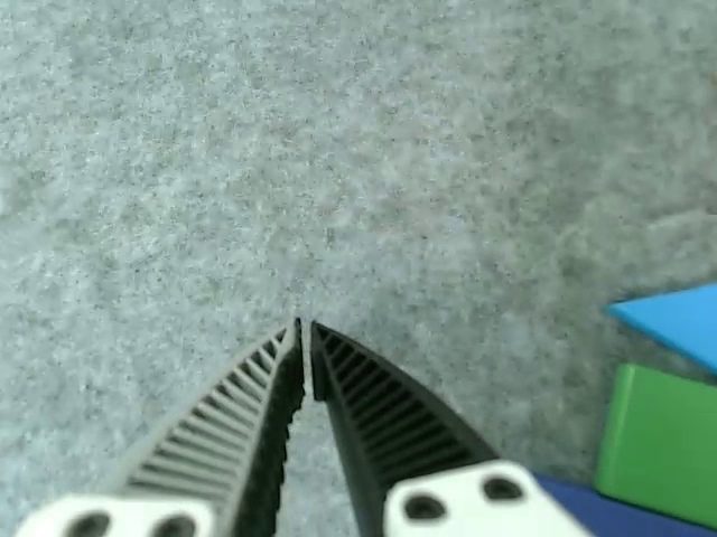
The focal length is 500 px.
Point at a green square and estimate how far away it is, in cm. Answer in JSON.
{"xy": [658, 452], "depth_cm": 12.8}
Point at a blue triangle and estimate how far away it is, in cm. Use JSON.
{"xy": [680, 319], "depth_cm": 13.8}
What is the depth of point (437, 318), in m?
0.15
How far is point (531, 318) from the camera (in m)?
0.15
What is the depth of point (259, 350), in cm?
11.3
